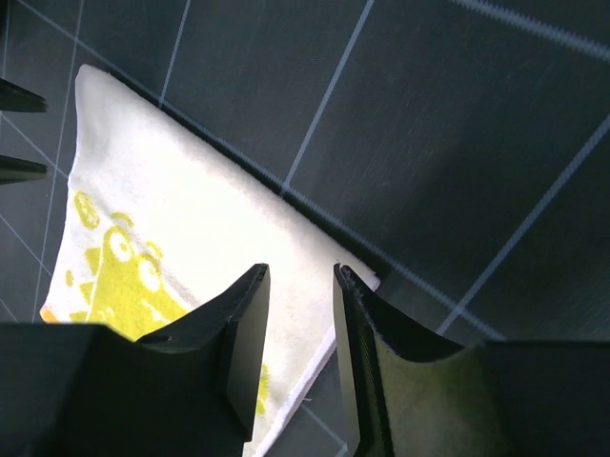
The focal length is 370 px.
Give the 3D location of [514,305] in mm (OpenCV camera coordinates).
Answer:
(86, 32, 153)

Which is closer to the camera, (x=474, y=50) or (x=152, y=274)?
(x=474, y=50)

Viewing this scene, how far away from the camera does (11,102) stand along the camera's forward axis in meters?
0.229

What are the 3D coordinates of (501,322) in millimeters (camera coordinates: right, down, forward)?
(82, 40, 156)

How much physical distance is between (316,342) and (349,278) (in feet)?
0.282

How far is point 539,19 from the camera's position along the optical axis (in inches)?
5.23

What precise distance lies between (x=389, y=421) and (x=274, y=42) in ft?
0.600

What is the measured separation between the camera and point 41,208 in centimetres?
34.6

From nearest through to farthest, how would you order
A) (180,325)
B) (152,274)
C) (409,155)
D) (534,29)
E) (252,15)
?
(180,325) → (534,29) → (409,155) → (252,15) → (152,274)

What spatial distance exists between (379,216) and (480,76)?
7.1 centimetres

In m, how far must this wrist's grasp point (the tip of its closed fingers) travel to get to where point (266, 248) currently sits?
0.063

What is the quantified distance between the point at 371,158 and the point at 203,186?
0.106m

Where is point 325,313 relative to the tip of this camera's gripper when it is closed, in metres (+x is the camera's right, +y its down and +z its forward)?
(0.013, 0.027, 0.046)

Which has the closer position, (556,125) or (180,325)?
(180,325)

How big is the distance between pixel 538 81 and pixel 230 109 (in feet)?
0.493

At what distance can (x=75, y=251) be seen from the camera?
31.1cm

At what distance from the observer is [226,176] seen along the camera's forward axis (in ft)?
0.708

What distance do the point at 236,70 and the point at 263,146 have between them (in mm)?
45

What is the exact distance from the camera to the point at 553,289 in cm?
14.4

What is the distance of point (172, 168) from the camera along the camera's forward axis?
23.6cm

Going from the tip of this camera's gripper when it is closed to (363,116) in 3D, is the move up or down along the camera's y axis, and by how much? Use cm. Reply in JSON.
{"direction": "up", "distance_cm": 7.0}

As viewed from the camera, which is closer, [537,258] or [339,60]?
[537,258]

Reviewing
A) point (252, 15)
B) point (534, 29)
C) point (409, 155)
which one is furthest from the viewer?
point (252, 15)

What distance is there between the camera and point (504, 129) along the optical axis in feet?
0.472

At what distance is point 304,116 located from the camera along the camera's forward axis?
18.8 cm

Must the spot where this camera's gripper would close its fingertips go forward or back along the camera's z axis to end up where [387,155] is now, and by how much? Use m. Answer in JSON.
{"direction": "forward", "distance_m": 0.020}

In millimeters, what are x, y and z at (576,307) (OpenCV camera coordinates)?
(103, 30, 142)
